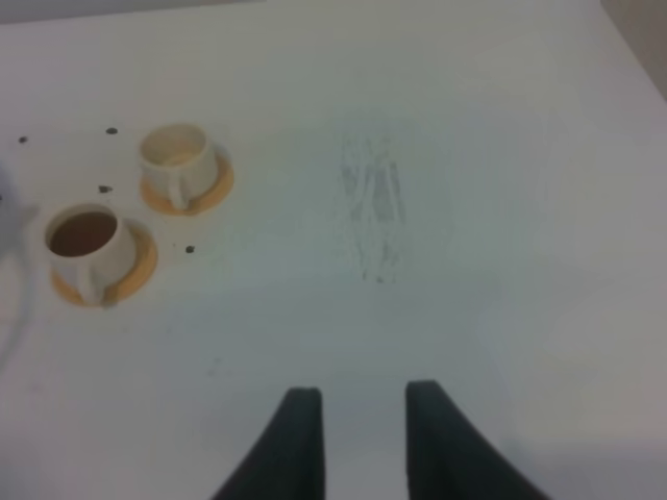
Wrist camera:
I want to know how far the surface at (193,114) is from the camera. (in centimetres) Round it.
Close to 51 centimetres.
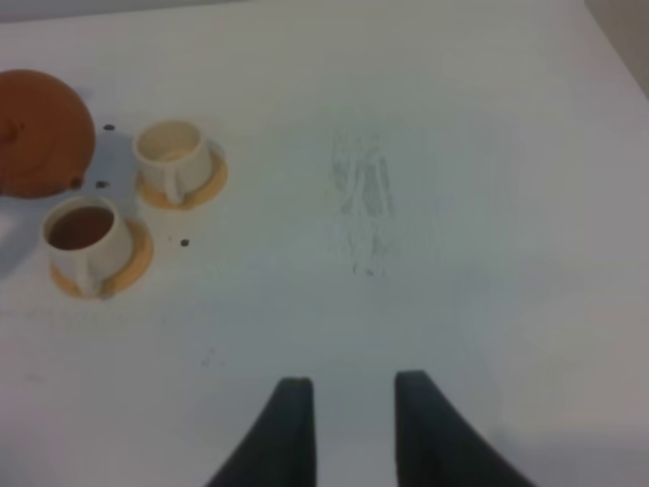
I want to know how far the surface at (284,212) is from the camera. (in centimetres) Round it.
Close to 43 centimetres.
